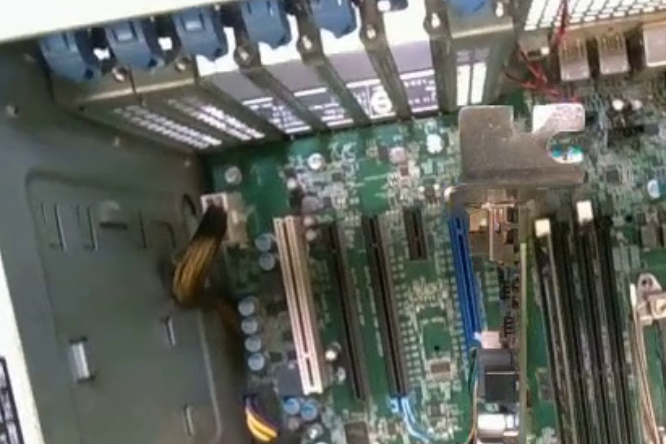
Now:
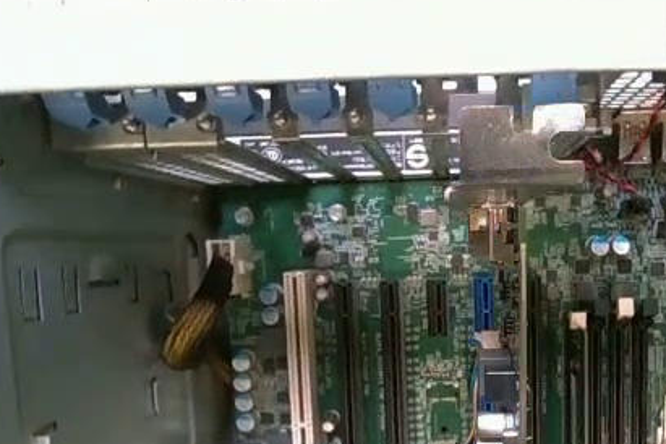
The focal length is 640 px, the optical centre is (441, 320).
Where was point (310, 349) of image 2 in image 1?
[306, 285]
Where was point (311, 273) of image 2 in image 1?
[299, 218]
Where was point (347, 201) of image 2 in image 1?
[324, 150]
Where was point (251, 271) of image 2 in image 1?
[245, 222]
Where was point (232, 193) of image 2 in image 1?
[220, 155]
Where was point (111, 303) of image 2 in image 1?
[122, 244]
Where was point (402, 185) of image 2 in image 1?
[371, 129]
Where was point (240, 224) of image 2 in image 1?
[230, 183]
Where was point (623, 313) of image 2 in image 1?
[582, 216]
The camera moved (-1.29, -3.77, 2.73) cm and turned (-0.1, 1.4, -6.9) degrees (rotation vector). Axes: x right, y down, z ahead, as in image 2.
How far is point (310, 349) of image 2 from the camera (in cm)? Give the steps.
Match in image 1: (306, 285)
Lens distortion: small
With the camera's turn undone = (306, 285) rotated by (0.1, -1.4, 6.9) degrees = (295, 267)
Shift in y = 267 - 349 = -82 px
Pixels from centre = 267 - 320 = -53 px
Depth = (focal length * move down - pixels from centre * move ahead) / shift = (640 * (-3.77) - (-53) * 2.73) / (-82) = (-2412.8 - (-144.69)) / (-82) = -2268.11 / (-82) = 27.7 cm
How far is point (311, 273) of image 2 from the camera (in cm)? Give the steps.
Match in image 1: (299, 218)
Lens distortion: small
With the camera's turn undone = (299, 218) rotated by (0.1, -1.4, 6.9) degrees = (296, 199)
Shift in y = 199 - 273 = -74 px
Pixels from centre = 199 - 320 = -121 px
Depth = (focal length * move down - pixels from centre * move ahead) / shift = (640 * (-3.77) - (-121) * 2.73) / (-74) = (-2412.8 - (-330.33)) / (-74) = -2082.47 / (-74) = 28.1 cm
